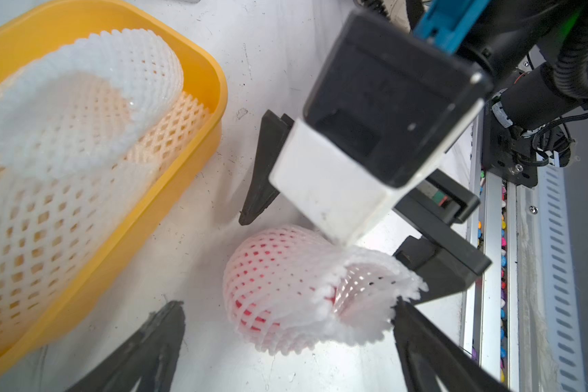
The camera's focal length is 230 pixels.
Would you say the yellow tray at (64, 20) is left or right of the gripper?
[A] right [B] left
B

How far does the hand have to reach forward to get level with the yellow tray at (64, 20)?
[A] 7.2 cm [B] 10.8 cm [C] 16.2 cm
C

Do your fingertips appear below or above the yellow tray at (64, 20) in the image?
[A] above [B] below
B

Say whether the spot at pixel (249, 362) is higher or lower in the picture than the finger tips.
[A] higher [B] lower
B

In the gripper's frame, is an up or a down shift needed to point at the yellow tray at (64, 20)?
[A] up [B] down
A

